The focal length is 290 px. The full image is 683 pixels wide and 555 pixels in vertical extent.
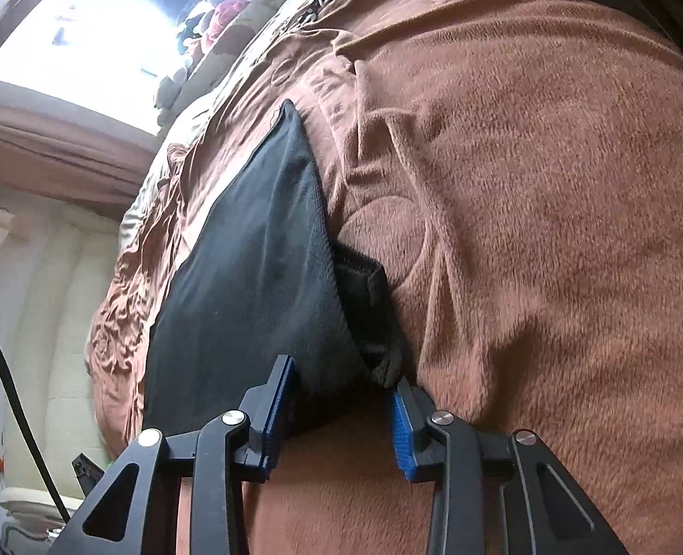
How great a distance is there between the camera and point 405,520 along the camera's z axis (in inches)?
3.04

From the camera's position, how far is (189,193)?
19.36 inches

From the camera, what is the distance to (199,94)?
113.3 cm

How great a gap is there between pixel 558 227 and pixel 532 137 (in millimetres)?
42

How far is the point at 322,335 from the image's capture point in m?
0.119

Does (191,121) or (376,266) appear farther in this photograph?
(191,121)

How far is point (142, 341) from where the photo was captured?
575 millimetres

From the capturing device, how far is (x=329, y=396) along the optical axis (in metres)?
0.110

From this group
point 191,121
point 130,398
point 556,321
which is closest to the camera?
point 556,321

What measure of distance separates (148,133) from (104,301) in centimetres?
96.6

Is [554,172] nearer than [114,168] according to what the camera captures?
Yes

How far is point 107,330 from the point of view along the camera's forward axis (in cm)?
75.1

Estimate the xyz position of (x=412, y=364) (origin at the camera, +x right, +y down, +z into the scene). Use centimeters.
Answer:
(2.7, 3.2, 10.3)

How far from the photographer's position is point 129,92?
1.236 metres

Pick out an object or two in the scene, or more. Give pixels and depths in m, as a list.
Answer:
- brown blanket (552,208): 0.077 m

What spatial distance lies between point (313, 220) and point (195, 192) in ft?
1.406

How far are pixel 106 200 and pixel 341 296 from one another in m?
1.901

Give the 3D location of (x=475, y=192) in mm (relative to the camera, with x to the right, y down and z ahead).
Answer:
(52, -33, 101)
